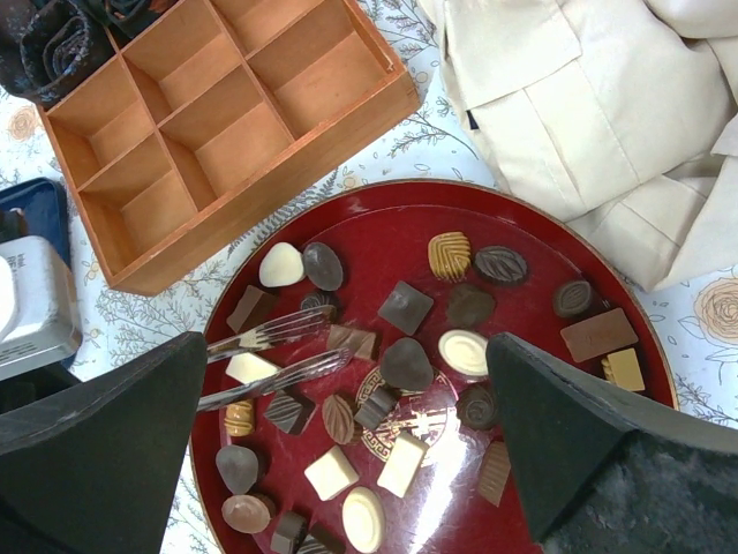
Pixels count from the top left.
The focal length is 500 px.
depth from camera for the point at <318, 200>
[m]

0.373

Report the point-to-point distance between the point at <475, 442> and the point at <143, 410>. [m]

0.245

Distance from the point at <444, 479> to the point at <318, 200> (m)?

0.211

